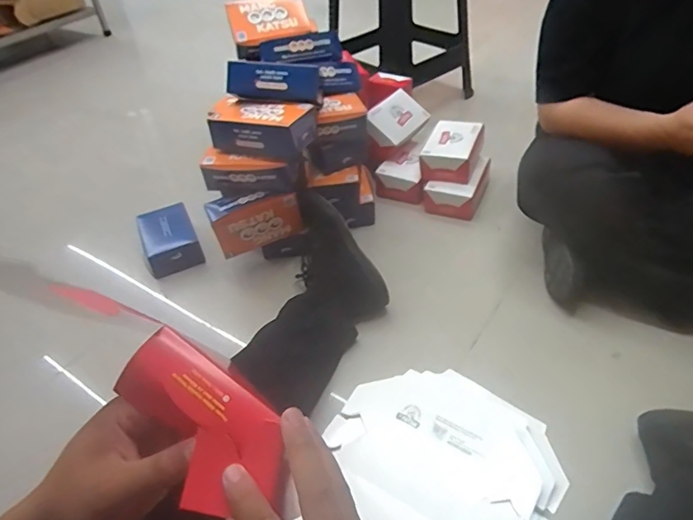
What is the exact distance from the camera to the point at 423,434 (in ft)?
2.340

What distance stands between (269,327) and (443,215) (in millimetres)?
506

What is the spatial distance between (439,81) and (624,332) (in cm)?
91.0

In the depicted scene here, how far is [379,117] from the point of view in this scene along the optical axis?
1178mm

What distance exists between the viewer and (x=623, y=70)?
85.6 centimetres

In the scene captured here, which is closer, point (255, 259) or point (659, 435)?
point (659, 435)

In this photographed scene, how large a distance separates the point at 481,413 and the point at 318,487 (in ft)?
1.651

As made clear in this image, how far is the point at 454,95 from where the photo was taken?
1542mm

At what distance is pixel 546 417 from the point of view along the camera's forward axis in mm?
742

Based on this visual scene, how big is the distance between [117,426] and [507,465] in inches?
20.81

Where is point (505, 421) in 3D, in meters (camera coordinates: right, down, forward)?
(0.231, 0.235, 0.716)

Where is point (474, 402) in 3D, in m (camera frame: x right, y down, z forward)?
(0.194, 0.216, 0.744)

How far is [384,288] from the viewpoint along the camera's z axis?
89.8 cm

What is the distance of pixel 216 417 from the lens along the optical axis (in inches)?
12.48

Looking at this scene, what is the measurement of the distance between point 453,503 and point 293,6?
3.365 feet

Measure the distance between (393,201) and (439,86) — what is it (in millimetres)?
512

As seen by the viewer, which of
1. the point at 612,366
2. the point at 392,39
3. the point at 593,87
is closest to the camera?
the point at 612,366

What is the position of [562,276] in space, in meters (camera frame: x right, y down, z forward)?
(0.378, 0.030, 0.862)

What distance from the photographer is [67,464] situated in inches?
12.68

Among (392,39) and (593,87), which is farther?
(392,39)

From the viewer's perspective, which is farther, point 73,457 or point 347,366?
point 347,366

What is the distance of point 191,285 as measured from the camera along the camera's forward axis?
1.034 meters

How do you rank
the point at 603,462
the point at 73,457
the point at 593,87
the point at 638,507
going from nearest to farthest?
the point at 73,457, the point at 638,507, the point at 603,462, the point at 593,87
